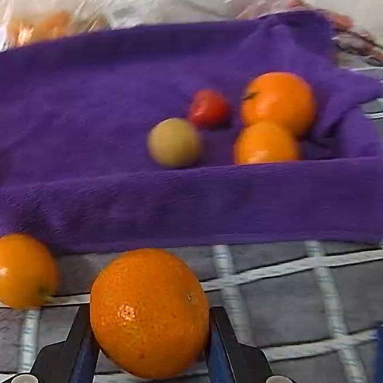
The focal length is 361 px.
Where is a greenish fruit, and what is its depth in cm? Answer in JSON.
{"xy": [175, 143], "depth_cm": 17.9}
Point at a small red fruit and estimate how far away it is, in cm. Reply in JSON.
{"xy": [209, 108], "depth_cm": 20.3}
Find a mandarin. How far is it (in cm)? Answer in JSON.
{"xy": [150, 312], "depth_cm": 9.5}
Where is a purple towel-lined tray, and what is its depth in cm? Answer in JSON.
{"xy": [99, 212], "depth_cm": 14.8}
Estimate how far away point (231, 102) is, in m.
0.219
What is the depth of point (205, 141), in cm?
20.4
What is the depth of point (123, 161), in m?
0.200
